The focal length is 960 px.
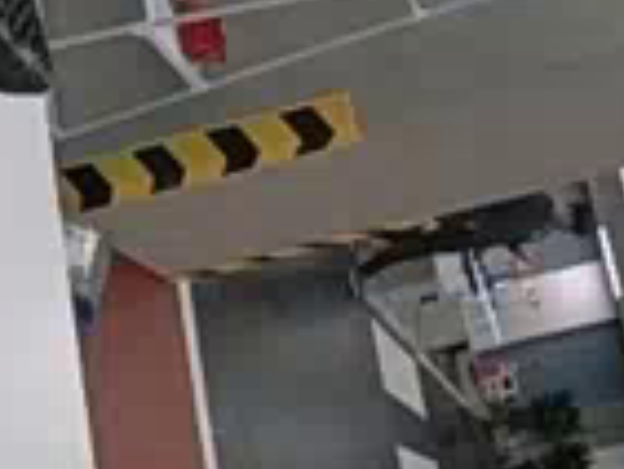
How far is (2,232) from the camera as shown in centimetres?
59.8

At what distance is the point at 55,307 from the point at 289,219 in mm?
2193

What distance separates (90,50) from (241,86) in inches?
16.45

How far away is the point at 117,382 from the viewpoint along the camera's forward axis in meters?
2.639

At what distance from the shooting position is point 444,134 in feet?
8.053

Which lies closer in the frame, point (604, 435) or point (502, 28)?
point (502, 28)

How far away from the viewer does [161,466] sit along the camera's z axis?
2.767 m

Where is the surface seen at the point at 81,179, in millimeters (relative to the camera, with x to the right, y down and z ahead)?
(-560, -130, 2499)

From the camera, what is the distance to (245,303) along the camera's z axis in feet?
13.302

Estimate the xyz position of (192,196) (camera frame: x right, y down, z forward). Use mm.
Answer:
(-302, -92, 2590)

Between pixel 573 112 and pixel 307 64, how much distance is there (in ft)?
2.254

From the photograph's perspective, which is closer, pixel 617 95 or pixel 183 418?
pixel 617 95

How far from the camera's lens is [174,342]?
3.131 metres

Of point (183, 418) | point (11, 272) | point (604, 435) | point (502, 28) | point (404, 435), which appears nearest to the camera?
point (11, 272)

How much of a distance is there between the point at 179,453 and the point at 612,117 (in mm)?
1605

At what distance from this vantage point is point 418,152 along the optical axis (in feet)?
8.303

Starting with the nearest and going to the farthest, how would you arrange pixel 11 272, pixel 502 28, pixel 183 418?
pixel 11 272 → pixel 502 28 → pixel 183 418

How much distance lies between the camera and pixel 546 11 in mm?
2254

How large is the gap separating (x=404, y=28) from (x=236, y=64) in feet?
1.362

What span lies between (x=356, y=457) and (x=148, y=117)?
336.3 cm

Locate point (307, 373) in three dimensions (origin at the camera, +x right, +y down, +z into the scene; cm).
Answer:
(-1.2, 69.8, 478.1)

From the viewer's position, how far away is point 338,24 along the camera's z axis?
2.388 metres

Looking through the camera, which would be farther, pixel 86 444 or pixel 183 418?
pixel 183 418
